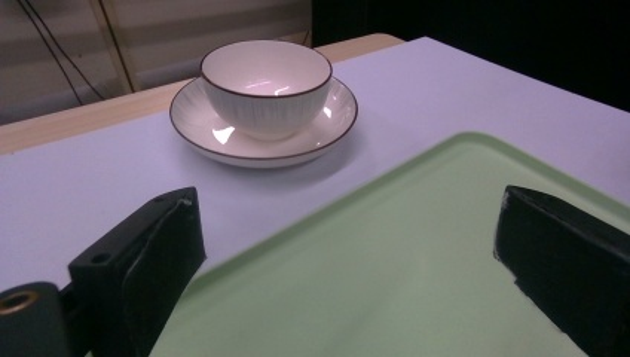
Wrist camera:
Is more or less of the shallow white plate at x=202, y=128 found on the photo's right half than on its left half?
A. less
B. more
A
Moving the shallow white plate at x=202, y=128 away from the photo's centre by pulling: which side is the puller on, left or right?
A. left
B. right
A
